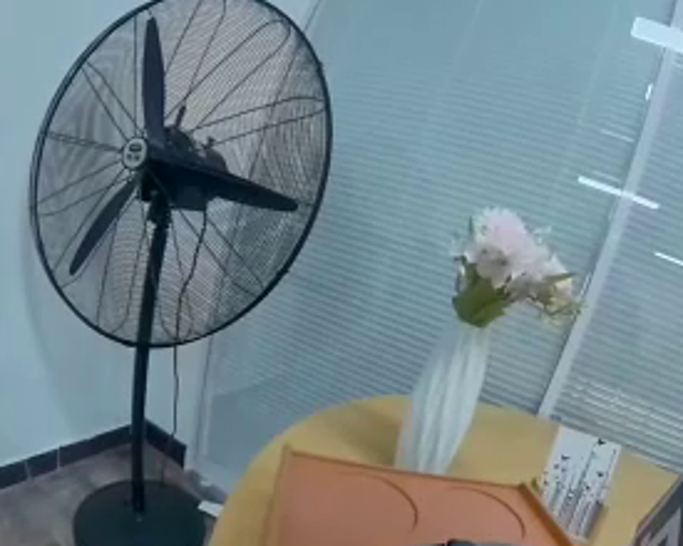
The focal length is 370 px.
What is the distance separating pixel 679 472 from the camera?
0.60 m

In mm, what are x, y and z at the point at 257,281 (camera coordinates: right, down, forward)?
(-165, 15, 763)

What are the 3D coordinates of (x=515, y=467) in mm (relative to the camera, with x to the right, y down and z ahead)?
(262, 304, 487)

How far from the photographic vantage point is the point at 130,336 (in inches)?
34.26

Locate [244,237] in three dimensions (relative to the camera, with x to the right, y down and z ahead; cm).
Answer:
(-20.1, -7.6, 81.4)

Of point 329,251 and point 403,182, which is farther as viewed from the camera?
point 329,251

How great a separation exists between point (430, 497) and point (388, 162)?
961 millimetres

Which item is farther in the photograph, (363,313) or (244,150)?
(363,313)

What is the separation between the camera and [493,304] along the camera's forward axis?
349 mm

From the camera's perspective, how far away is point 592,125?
32.22 inches

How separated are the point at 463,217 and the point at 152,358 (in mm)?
1246

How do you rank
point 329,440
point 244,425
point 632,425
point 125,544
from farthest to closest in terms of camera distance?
1. point 244,425
2. point 125,544
3. point 632,425
4. point 329,440

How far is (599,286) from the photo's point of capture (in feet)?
2.54

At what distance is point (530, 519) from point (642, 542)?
207 millimetres

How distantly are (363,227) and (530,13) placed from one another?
79.4cm

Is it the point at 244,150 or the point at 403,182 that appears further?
the point at 403,182

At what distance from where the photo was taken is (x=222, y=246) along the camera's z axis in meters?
0.85

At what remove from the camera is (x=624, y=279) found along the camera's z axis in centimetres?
74.6

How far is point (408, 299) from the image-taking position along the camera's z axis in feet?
3.35

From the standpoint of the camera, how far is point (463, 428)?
0.37m

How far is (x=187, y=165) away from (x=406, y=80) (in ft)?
2.18

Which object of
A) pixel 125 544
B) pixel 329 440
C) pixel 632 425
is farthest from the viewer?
pixel 125 544

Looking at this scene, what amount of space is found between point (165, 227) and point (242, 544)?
802 mm
